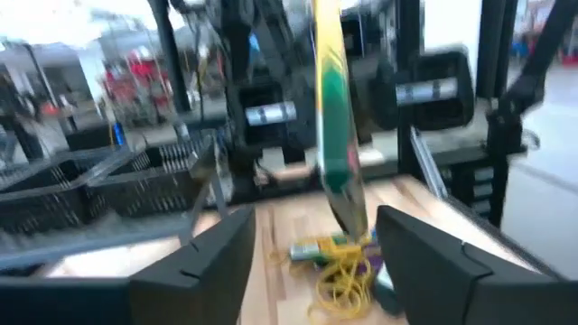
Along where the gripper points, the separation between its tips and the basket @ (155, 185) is 18.1 cm.
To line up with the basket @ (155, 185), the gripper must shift left.
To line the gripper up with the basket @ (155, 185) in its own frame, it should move 15.2 cm to the left and 6.8 cm down.
